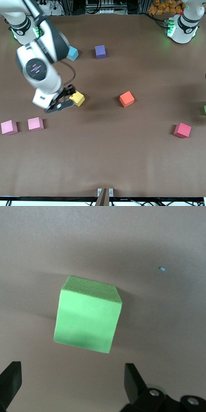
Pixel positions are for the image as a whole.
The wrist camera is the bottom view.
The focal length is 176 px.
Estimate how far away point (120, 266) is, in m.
0.209
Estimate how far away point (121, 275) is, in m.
0.213
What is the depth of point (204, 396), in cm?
27.6
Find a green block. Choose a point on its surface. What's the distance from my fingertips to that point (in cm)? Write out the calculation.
Where the fingertips would meet: pixel (73, 371), depth ≈ 16.4 cm
Green block: pixel (87, 316), depth ≈ 17.3 cm
Forward = object depth - fingertip depth = 17.3 - 16.4 = 0.9 cm
Right of the fingertips ≈ 1.4 cm
Down from the fingertips ≈ -5.1 cm
Straight-line distance = √(forward² + right² + down²) = √(0.9² + 1.4² + (-5.1)²) = 5.4 cm
